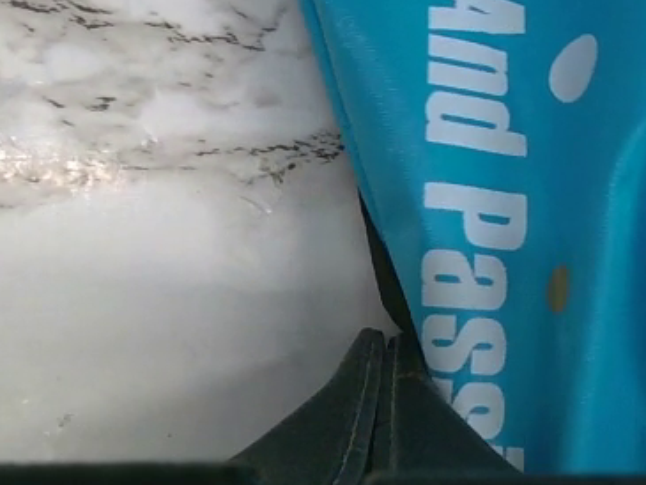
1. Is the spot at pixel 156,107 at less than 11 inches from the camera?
yes
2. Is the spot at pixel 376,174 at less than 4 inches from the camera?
no
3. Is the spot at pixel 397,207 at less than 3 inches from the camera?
no
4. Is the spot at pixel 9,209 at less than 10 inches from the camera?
yes
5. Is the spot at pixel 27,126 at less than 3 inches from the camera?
no
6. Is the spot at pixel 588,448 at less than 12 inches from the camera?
yes
